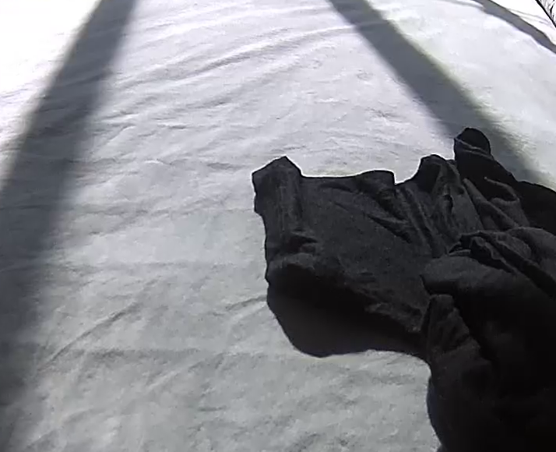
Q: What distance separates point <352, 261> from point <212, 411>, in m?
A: 0.121 meters or so.
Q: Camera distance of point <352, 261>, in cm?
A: Depth: 31.4 centimeters.
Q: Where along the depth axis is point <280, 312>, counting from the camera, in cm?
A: 28.3 centimeters.
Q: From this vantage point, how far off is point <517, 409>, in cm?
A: It's about 19.0 centimeters away.
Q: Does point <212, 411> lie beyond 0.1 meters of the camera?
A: Yes
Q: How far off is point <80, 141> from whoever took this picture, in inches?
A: Roughly 16.8 inches from the viewpoint.
